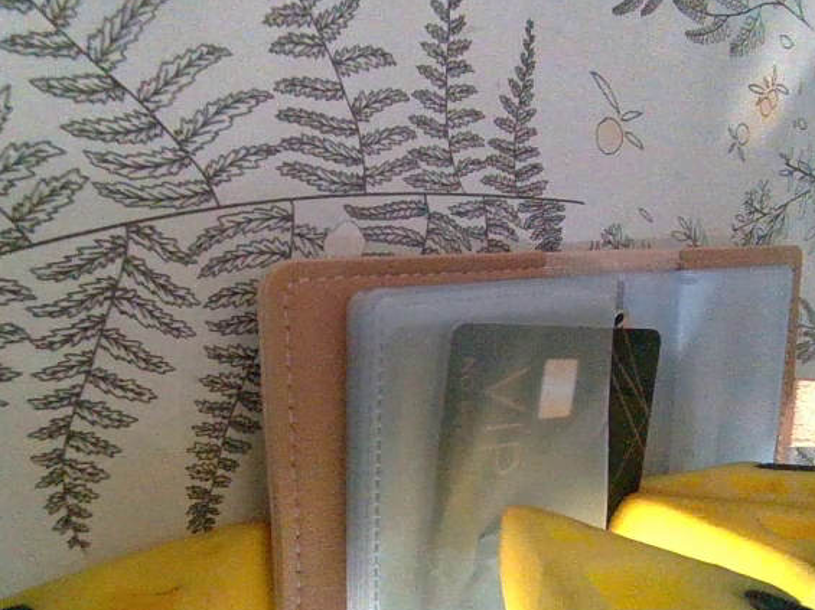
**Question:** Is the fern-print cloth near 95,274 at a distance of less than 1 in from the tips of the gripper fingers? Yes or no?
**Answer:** no

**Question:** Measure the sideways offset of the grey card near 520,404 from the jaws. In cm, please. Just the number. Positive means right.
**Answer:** +2.4

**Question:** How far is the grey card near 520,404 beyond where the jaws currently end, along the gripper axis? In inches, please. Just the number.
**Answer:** 0.6

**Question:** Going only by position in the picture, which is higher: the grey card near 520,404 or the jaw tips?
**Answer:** the grey card near 520,404

